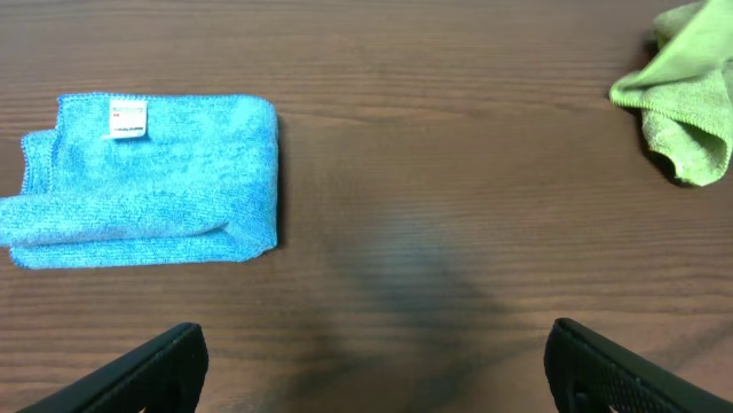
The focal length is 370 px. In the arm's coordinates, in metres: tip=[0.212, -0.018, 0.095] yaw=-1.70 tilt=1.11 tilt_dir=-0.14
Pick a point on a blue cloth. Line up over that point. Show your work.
Blue cloth: at (162, 199)
Spot straight below the gripper: (360, 410)
Error right in the image ~ -0.116 m
Error up in the image ~ 0.101 m
Image right, in the arm's axes = (cos(yaw), sin(yaw)) = (cos(-1.70), sin(-1.70)) = (-0.129, -0.992)
Image up, in the arm's axes = (-sin(yaw), cos(yaw)) = (0.992, -0.129)
Move = error right * image right + error up * image up = -0.116 * (-0.129, -0.992) + 0.101 * (0.992, -0.129) = (0.115, 0.102) m
Goal = tip + move = (0.212, -0.018) + (0.115, 0.102) = (0.327, 0.084) m
Distance to move = sqrt(0.115**2 + 0.102**2) = 0.154 m
Lined up to begin with (within 0.02 m)? 0.154 >= 0.02, so no
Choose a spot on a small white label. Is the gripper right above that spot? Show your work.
Small white label: at (128, 110)
Spot straight below the gripper: (360, 410)
Error right in the image ~ -0.159 m
Error up in the image ~ 0.169 m
Image right, in the arm's axes = (cos(yaw), sin(yaw)) = (cos(-1.70), sin(-1.70)) = (-0.129, -0.992)
Image up, in the arm's axes = (-sin(yaw), cos(yaw)) = (0.992, -0.129)
Move = error right * image right + error up * image up = -0.159 * (-0.129, -0.992) + 0.169 * (0.992, -0.129) = (0.188, 0.136) m
Goal = tip + move = (0.212, -0.018) + (0.188, 0.136) = (0.400, 0.118) m
Distance to move = sqrt(0.188**2 + 0.136**2) = 0.232 m
Lined up (within 0.02 m)? 0.232 >= 0.02, so no
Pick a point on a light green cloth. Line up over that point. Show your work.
Light green cloth: at (680, 90)
Spot straight below the gripper: (360, 410)
Error right in the image ~ 0.253 m
Error up in the image ~ 0.225 m
Image right, in the arm's axes = (cos(yaw), sin(yaw)) = (cos(-1.70), sin(-1.70)) = (-0.129, -0.992)
Image up, in the arm's axes = (-sin(yaw), cos(yaw)) = (0.992, -0.129)
Move = error right * image right + error up * image up = 0.253 * (-0.129, -0.992) + 0.225 * (0.992, -0.129) = (0.191, -0.280) m
Goal = tip + move = (0.212, -0.018) + (0.191, -0.280) = (0.403, -0.298) m
Distance to move = sqrt(0.191**2 + (-0.280)**2) = 0.339 m
Lined up to begin with (within 0.02 m)? 0.339 >= 0.02, so no
